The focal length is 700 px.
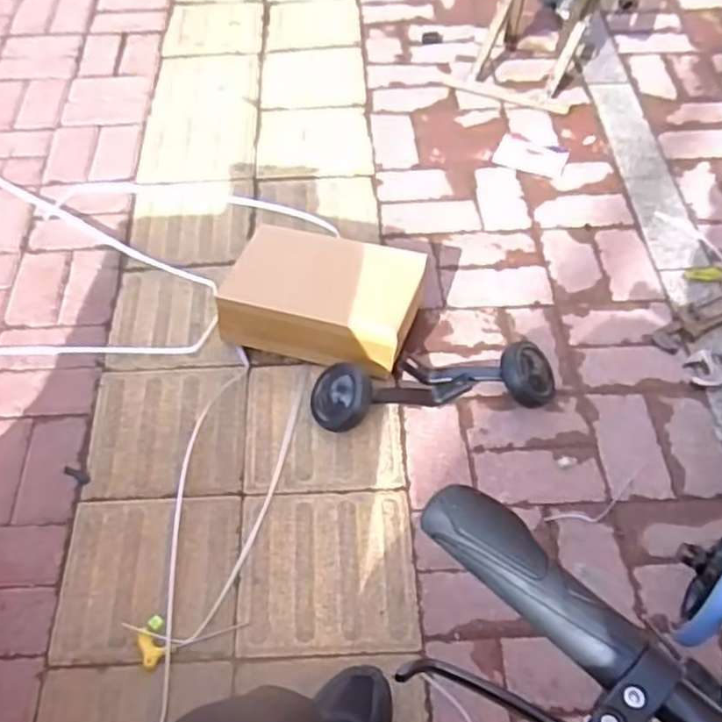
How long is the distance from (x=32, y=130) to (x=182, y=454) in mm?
999

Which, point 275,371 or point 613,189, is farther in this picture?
point 613,189

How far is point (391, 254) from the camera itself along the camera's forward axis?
121.8 cm

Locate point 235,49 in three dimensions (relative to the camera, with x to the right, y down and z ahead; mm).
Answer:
(-321, -768, 1883)

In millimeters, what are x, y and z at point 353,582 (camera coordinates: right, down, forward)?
(-10, 312, 937)

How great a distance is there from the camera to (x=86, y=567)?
0.96 metres

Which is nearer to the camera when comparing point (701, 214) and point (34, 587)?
point (34, 587)

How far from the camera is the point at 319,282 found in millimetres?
1171

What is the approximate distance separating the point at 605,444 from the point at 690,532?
7.08 inches

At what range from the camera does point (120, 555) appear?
96.6 cm

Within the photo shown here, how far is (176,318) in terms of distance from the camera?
1.27 m

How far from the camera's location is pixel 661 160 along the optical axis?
1.56 meters

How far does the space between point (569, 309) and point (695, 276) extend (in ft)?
0.85

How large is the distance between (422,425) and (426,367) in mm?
109

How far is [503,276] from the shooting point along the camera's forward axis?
1.34 m

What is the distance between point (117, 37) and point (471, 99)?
939 millimetres

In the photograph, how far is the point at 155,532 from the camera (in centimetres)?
98.9

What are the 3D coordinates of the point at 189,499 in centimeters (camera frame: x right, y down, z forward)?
(-25.6, 20.9, 100.6)

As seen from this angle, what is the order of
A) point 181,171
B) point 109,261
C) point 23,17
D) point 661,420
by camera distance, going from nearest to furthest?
1. point 661,420
2. point 109,261
3. point 181,171
4. point 23,17

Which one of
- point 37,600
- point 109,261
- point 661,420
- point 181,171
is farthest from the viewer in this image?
point 181,171

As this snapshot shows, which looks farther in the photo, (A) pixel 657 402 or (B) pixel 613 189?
(B) pixel 613 189

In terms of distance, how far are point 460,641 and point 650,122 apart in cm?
127.1

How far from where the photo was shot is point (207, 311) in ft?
4.20
